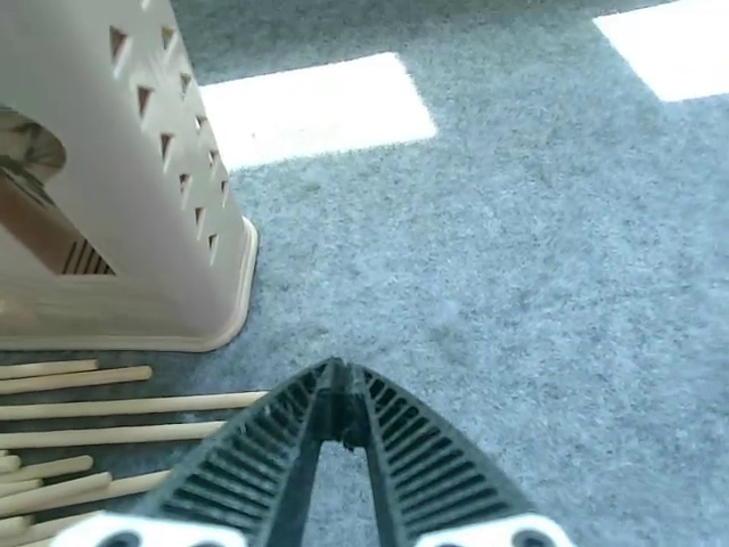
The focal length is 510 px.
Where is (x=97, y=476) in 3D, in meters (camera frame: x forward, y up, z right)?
(0.186, -0.073, -0.102)

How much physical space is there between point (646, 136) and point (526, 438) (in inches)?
7.48

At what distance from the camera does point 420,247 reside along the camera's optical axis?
0.25m

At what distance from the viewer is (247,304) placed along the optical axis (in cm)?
22.8

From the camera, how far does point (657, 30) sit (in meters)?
0.34

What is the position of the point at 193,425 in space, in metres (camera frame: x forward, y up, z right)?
(0.198, -0.058, -0.071)

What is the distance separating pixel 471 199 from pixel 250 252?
0.11m

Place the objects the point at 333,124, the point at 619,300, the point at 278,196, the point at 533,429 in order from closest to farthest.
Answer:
the point at 533,429, the point at 619,300, the point at 278,196, the point at 333,124

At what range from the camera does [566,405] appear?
0.21 metres

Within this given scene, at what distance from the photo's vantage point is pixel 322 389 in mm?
116

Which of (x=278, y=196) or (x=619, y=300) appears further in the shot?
(x=278, y=196)

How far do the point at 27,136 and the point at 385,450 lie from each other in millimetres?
110

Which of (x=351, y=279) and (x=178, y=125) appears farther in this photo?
(x=351, y=279)

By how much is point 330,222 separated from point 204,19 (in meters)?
0.20

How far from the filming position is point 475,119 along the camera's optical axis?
29.5cm

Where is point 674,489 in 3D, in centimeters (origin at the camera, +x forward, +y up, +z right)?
(18.9, -7.9, 10.9)

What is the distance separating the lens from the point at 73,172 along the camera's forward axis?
0.419 ft

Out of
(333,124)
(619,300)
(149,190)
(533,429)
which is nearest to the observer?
(149,190)

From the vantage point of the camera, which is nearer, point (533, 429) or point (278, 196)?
point (533, 429)

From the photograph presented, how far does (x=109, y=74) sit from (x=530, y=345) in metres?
0.18

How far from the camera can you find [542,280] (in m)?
0.24

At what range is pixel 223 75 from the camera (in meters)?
0.32

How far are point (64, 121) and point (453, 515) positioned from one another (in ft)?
0.37
